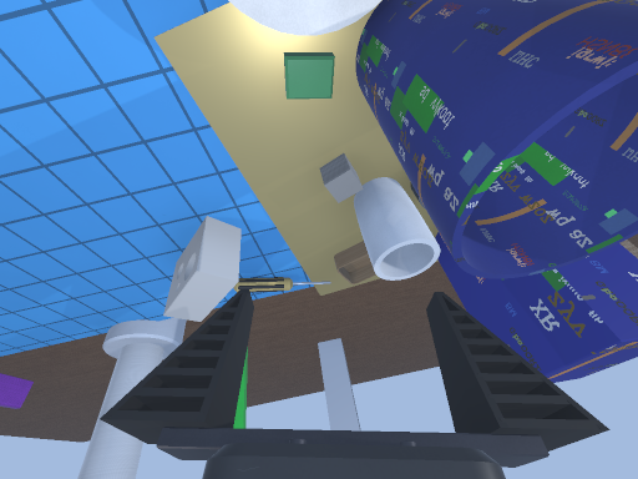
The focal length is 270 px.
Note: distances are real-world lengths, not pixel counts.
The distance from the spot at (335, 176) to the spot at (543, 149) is 116 mm.
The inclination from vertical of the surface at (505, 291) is 0°.
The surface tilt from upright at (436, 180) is 2°.
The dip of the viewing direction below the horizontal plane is 41°.
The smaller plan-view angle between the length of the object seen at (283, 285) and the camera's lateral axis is 10°.
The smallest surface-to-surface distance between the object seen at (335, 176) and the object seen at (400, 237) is 14 mm.
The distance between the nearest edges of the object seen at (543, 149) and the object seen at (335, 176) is 37 mm.
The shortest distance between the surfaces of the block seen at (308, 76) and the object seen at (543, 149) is 14 mm.
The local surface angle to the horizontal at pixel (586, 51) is 88°.
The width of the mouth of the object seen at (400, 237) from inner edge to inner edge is 40 mm.
